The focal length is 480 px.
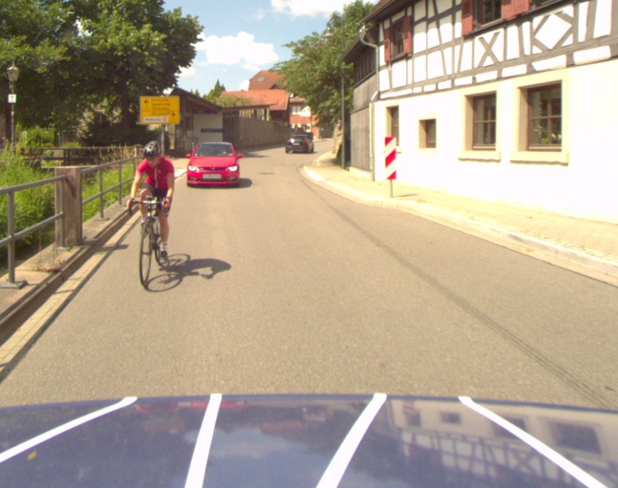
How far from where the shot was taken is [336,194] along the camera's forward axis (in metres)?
14.3

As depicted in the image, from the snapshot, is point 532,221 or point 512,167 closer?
point 532,221

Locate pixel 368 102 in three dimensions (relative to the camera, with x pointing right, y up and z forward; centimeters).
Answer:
(200, 501, 1726)

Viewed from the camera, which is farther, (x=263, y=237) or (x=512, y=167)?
(x=512, y=167)

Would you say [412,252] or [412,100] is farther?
[412,100]

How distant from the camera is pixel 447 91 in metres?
12.1

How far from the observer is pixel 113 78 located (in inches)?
1248

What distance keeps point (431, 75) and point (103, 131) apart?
24.0m

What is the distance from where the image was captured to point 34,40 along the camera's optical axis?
21911mm

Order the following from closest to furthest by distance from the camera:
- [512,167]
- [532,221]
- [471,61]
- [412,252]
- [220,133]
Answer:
[412,252] → [532,221] → [512,167] → [471,61] → [220,133]

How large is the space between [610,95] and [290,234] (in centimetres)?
525

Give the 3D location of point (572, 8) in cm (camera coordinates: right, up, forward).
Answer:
(432, 399, 854)

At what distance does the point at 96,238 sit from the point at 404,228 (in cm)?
543

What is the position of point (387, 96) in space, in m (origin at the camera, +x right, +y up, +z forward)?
(2.33, 4.61, 15.29)

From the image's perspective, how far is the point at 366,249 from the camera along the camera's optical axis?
759 centimetres

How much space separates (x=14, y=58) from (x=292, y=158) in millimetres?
17203

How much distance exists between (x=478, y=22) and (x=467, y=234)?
5.13 metres

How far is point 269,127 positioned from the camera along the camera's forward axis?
157 ft

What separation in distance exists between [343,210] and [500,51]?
4556 mm

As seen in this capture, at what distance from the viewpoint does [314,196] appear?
1356cm

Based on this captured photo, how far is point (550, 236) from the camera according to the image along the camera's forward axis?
8.11 metres

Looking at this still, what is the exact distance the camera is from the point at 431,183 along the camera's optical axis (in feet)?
41.9

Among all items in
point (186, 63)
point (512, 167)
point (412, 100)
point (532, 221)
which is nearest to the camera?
point (532, 221)
